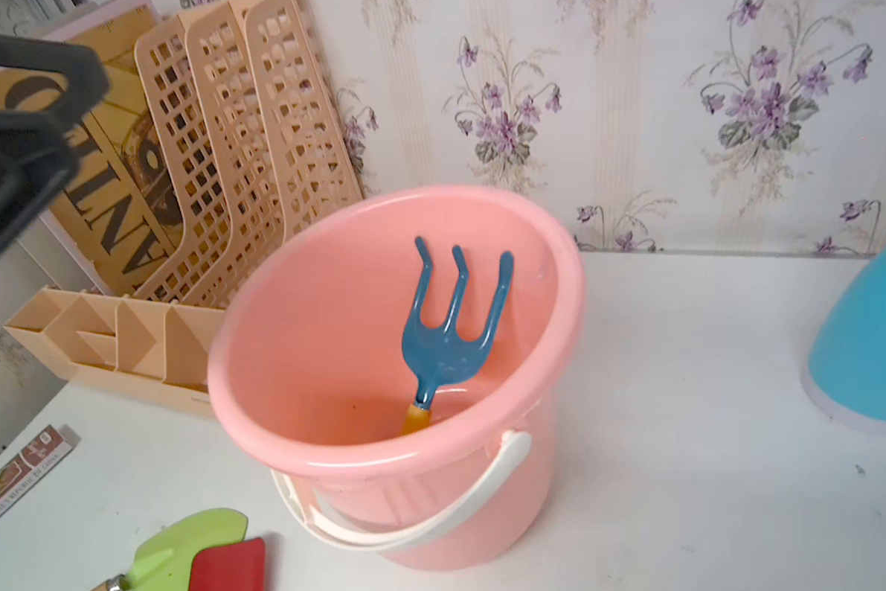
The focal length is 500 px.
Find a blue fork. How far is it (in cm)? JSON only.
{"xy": [445, 361], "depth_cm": 37.4}
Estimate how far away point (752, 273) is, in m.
0.472
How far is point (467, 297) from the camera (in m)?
0.387
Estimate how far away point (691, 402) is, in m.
0.399
